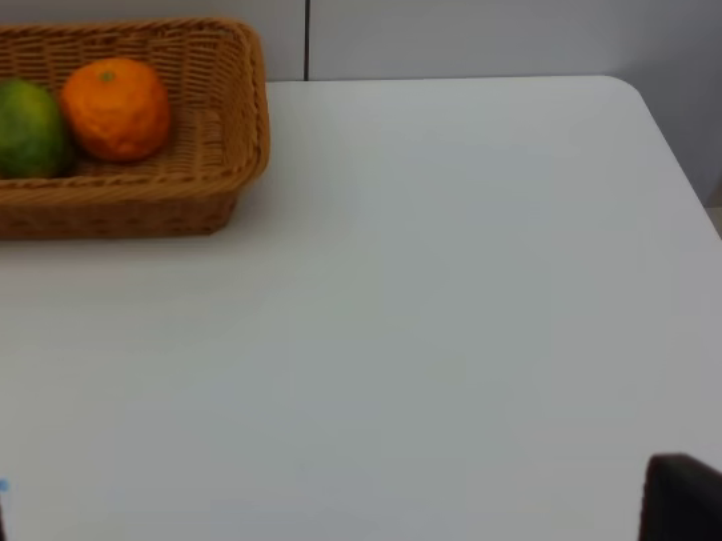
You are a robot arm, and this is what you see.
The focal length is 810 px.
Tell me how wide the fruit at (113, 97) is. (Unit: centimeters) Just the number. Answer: 6.8
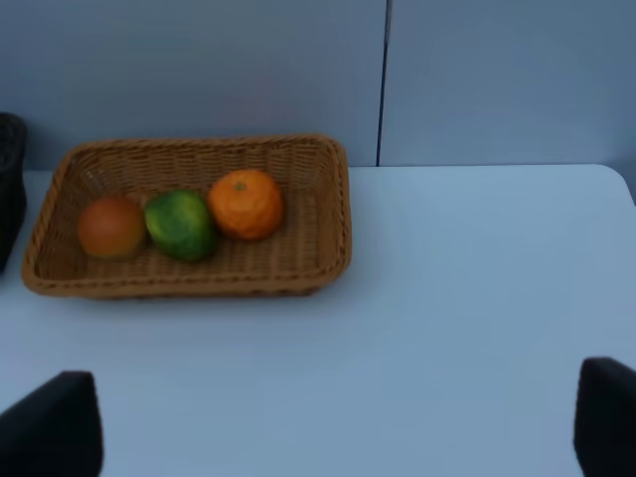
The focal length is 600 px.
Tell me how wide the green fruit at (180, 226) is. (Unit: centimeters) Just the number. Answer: 5.7
